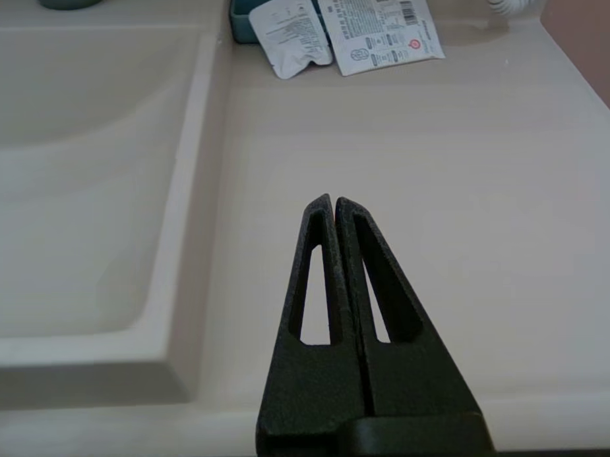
How far is point (83, 39) from where the picture was taken?
a. 26.4 cm
b. 40.3 cm
b.
Any idea how far point (83, 39) is from point (555, 130)?
a. 13.7 cm
b. 7.5 cm
c. 45.8 cm
d. 25.0 cm
c.
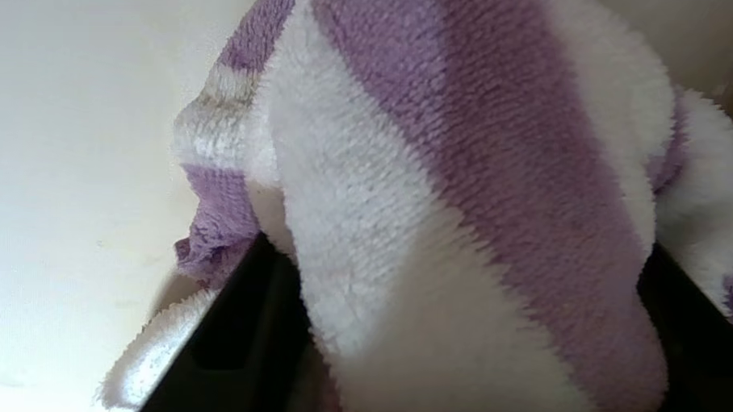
How far is point (182, 69) from where the picture was taken?
a. 13.0 cm
b. 8.9 cm
a.
Any idea how far point (20, 203) is from point (146, 172)?
a. 8.9 cm
b. 4.1 cm
b.
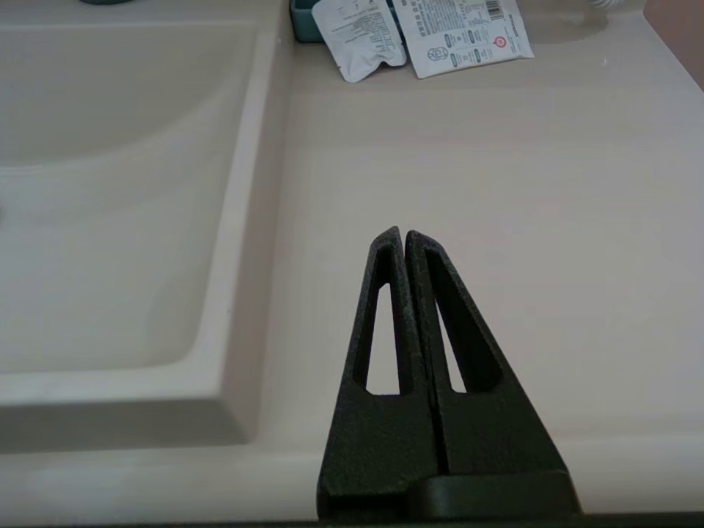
How far is point (667, 114) from where the picture was taken?
a. 111.0 cm
b. 66.0 cm
c. 186.6 cm
d. 39.3 cm
d.
Any idea how far point (562, 180) is from point (543, 387)?
a. 17.3 cm
b. 11.2 cm
a.
